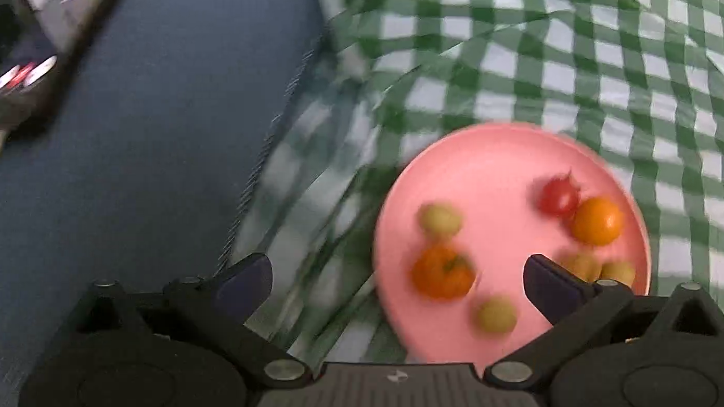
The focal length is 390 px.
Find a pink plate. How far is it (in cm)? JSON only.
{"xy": [487, 169], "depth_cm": 28.6}
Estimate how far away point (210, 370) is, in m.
0.05
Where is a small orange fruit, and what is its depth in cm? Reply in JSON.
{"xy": [596, 221], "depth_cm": 24.4}
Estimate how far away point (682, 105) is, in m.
0.33
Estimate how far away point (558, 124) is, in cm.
32.2
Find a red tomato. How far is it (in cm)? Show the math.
Pixel: (559, 197)
Edge pixels: (558, 176), (558, 217)
Size in the image = 217 − 176 = 41 px
Physical size ≈ 2.9 cm
Depth = focal length × physical size / size in the image = 390 × 2.9 / 41 = 27.6 cm
